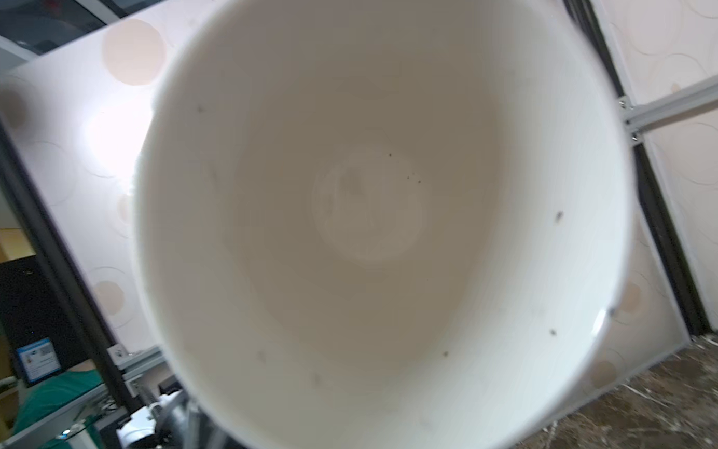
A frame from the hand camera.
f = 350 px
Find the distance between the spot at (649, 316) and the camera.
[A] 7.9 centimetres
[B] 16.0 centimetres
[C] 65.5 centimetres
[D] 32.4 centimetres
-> [C]
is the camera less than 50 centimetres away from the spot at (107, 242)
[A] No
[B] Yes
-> [A]
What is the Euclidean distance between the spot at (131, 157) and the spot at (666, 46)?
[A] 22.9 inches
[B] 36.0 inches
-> [B]
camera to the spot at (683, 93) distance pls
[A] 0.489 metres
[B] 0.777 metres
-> [A]
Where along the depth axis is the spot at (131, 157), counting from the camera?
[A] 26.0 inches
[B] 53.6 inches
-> [A]
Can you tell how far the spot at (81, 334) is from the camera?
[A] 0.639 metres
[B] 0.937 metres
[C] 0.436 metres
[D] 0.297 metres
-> [A]
